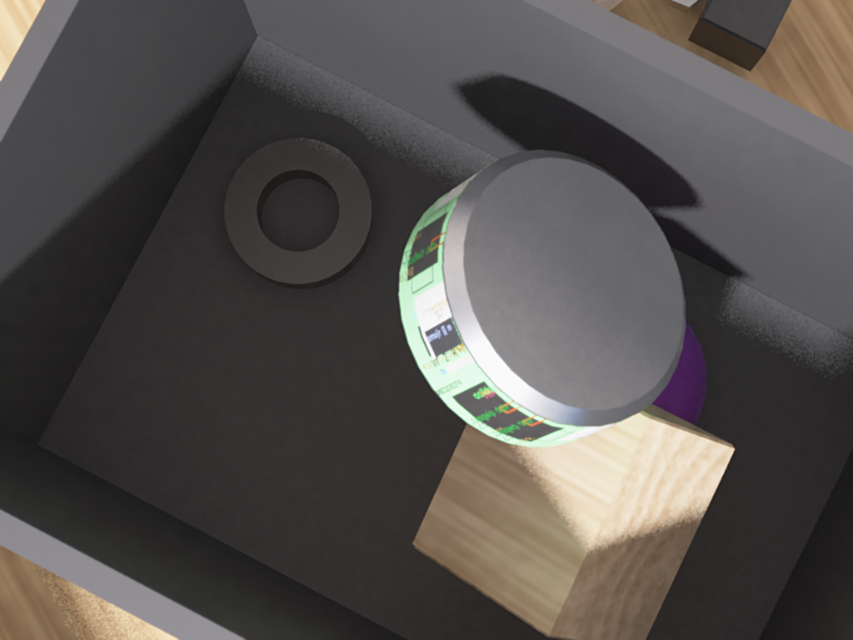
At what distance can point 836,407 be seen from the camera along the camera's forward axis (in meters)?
0.656

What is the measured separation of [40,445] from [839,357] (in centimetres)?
31.5

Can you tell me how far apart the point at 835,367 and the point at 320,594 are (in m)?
0.220

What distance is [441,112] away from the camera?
0.635m

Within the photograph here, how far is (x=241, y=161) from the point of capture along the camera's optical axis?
666mm

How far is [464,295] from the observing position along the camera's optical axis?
467mm

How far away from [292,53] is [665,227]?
165 millimetres

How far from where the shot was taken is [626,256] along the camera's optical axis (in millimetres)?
499

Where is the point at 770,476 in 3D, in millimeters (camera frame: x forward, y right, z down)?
(653, 134, 61)

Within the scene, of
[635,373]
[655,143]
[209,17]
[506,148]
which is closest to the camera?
[635,373]

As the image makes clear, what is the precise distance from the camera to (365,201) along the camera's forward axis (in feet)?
2.115

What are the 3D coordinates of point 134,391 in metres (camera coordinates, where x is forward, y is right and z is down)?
(0.657, -0.115, 0.028)

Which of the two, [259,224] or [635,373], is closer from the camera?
[635,373]

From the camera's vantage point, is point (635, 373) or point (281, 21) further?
point (281, 21)

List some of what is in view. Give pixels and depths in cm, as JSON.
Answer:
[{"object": "block", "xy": [576, 522], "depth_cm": 51.9}, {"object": "can", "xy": [542, 300], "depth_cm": 47.9}]

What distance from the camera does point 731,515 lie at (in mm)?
652

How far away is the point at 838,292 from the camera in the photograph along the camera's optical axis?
592mm

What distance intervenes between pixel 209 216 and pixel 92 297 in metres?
0.064
